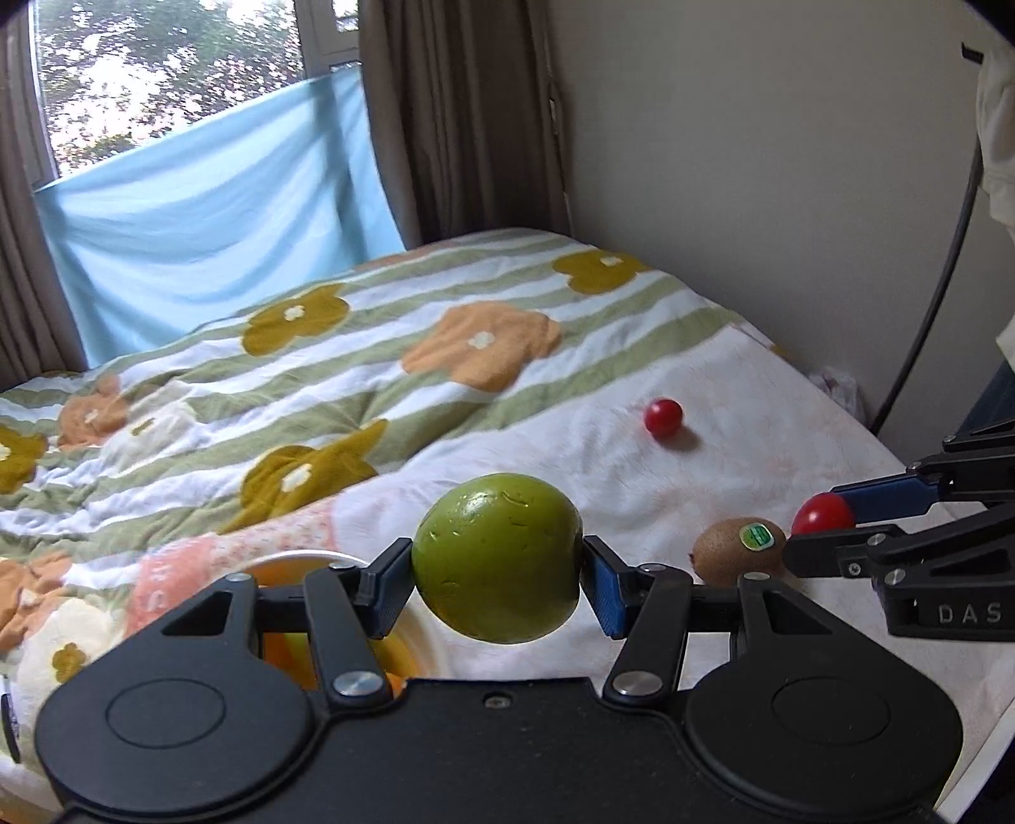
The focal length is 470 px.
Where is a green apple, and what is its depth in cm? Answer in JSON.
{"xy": [497, 556], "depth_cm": 12.3}
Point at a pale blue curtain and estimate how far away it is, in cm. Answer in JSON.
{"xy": [210, 210], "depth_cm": 110.3}
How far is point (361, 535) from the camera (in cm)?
32.4
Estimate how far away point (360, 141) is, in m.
1.192
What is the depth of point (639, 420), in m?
0.386
